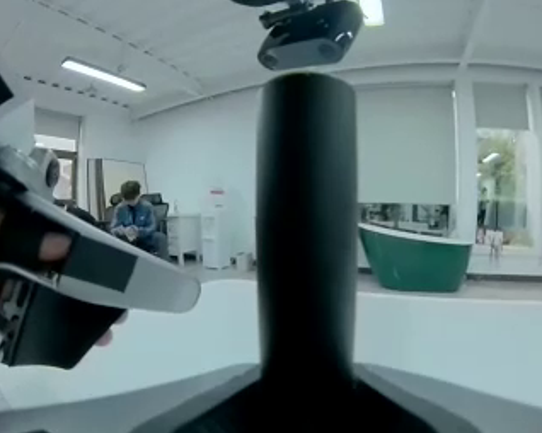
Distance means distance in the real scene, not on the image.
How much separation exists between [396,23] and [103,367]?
3.337 meters

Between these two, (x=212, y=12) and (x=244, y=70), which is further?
(x=244, y=70)

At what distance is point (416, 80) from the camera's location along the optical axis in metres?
2.725

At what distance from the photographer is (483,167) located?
2.462 m

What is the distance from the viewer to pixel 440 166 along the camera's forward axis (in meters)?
2.729

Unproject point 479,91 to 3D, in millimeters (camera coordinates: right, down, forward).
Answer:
(2502, -1621, 2384)

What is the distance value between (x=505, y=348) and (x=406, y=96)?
128.37 inches

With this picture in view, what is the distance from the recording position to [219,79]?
370.9cm

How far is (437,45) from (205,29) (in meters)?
2.661

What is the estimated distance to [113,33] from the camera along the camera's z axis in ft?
7.867

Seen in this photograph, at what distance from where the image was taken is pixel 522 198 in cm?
225.4

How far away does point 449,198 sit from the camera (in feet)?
8.899

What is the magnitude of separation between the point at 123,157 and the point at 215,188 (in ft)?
7.167

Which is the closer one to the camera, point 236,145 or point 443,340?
point 443,340

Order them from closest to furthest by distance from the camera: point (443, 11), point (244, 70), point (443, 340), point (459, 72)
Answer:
point (443, 340), point (443, 11), point (459, 72), point (244, 70)

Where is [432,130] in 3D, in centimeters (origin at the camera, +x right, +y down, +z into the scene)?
(196.7, -111.5, 274.2)

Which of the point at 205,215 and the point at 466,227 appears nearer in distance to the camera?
the point at 466,227

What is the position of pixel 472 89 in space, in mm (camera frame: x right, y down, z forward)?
(2418, -1638, 2418)

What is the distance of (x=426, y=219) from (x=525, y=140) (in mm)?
1648

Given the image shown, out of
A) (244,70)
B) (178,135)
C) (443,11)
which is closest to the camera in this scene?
(443,11)

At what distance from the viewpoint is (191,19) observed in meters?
2.350

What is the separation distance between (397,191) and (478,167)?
3.430 feet

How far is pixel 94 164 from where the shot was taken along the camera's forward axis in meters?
3.992
